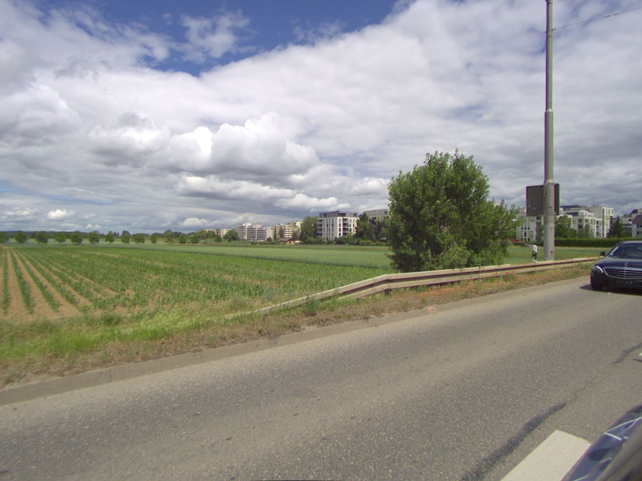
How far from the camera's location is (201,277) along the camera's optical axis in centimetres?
2420

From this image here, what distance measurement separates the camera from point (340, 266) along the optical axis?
34295mm

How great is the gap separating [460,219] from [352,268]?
21901 millimetres

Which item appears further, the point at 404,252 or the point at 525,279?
the point at 525,279

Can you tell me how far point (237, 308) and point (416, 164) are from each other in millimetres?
7525

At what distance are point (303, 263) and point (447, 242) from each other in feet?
93.0

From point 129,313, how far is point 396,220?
9.23 metres

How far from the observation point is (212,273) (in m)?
26.5

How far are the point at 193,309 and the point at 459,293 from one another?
831 centimetres

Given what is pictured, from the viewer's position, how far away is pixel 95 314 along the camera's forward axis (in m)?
12.9

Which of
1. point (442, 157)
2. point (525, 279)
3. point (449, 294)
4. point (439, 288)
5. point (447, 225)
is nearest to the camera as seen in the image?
point (449, 294)

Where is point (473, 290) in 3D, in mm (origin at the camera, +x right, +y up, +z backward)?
(3595, -1143, -9672)

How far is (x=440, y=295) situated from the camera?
875cm

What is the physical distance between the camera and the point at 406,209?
34.1 feet

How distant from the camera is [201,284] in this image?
20.7 metres

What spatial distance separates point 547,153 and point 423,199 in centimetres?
917

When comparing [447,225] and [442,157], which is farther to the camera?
[447,225]

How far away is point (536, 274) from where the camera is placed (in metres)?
13.2

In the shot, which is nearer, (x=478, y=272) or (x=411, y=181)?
(x=411, y=181)

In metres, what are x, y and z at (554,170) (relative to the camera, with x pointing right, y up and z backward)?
(9.13, 2.66, -16.21)

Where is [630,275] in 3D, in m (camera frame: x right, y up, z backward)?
(8.54, -0.93, -11.58)

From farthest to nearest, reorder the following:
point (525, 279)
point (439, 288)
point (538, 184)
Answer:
1. point (538, 184)
2. point (525, 279)
3. point (439, 288)

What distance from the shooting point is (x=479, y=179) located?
11244 millimetres
